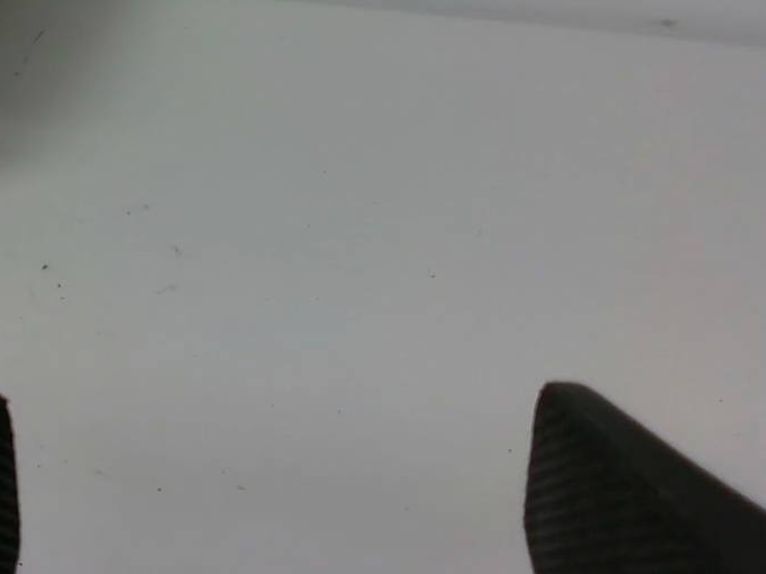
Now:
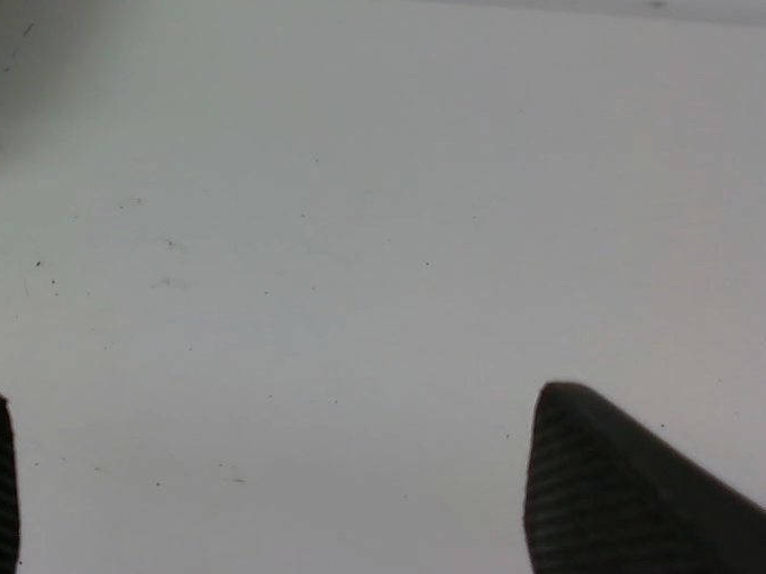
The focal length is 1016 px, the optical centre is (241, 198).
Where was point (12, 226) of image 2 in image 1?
[19, 229]
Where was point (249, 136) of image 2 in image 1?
[257, 145]
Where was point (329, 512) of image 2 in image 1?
[329, 521]
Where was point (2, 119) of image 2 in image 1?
[11, 123]
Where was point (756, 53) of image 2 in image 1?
[764, 74]
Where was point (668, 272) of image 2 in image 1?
[673, 289]
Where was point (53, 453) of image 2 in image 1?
[54, 455]
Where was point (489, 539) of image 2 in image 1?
[488, 552]
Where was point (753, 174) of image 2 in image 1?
[759, 194]
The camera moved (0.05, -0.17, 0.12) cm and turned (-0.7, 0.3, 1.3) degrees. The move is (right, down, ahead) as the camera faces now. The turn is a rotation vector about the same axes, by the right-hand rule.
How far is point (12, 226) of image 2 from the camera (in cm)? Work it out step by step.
Match in image 1: (19, 229)
Lens distortion: small
Corrected for the turn = (19, 229) rotated by (0.7, -0.3, -1.3) degrees = (14, 222)
Disparity in y = 222 - 226 = -4 px, too small to triangulate
Depth by eye: about 39.2 cm
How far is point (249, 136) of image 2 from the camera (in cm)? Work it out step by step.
Match in image 1: (257, 145)
Lens distortion: small
Corrected for the turn = (257, 145) rotated by (0.7, -0.3, -1.3) degrees = (250, 132)
Disparity in y = 132 - 136 = -4 px, too small to triangulate
Depth by eye: about 44.9 cm
